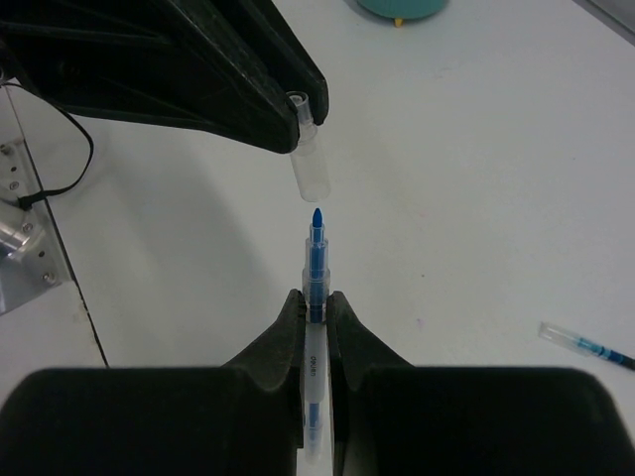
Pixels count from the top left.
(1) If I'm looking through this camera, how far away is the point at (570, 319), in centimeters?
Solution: Approximately 35.0cm.
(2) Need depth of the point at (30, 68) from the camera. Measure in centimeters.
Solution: 10.6cm.
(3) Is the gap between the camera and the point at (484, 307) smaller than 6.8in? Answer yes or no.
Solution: No.
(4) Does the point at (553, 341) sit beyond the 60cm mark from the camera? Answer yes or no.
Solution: No.
